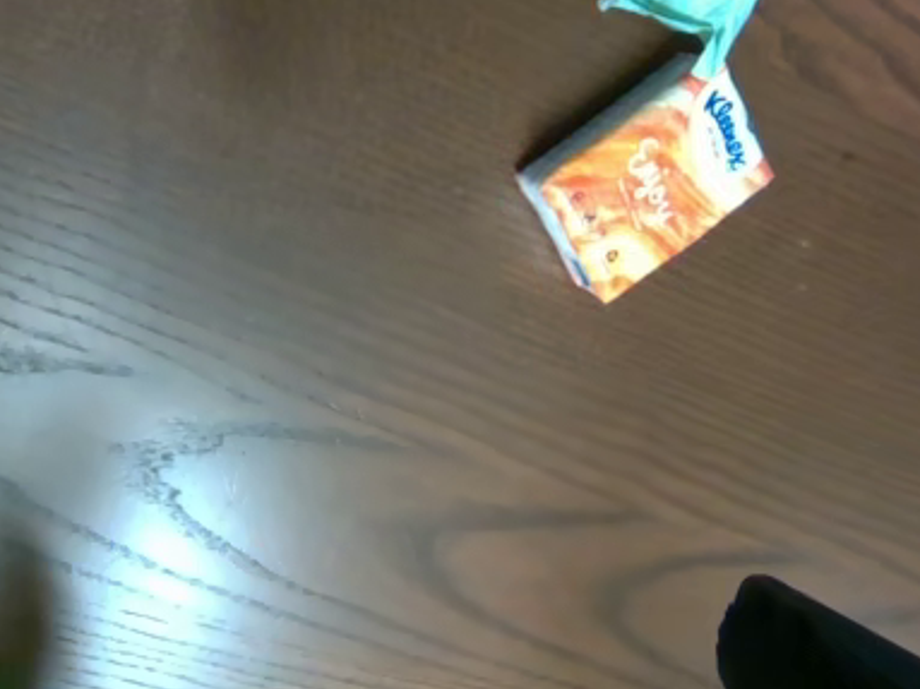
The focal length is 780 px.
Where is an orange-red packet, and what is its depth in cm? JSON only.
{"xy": [632, 188], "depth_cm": 25.9}
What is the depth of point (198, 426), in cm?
29.0
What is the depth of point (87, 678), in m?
0.315
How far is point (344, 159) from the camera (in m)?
0.269
